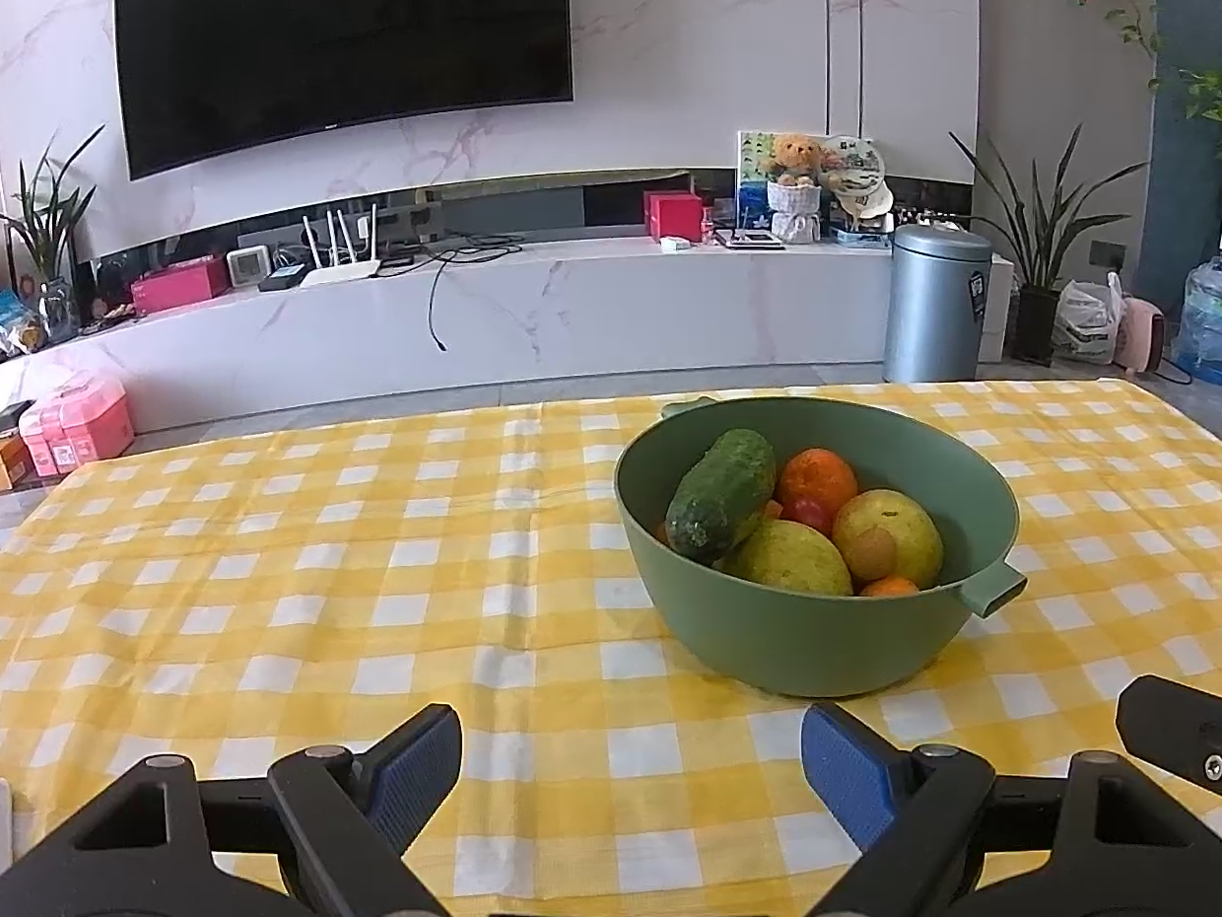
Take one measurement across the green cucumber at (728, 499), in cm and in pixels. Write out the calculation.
True span ≈ 3.8 cm
Endpoints: (686, 473), (758, 518)
Apparent span = √((758 − 686)² + (518 − 473)²) = 85 px
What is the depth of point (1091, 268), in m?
2.003
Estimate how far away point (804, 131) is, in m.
1.745
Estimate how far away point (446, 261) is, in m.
1.662
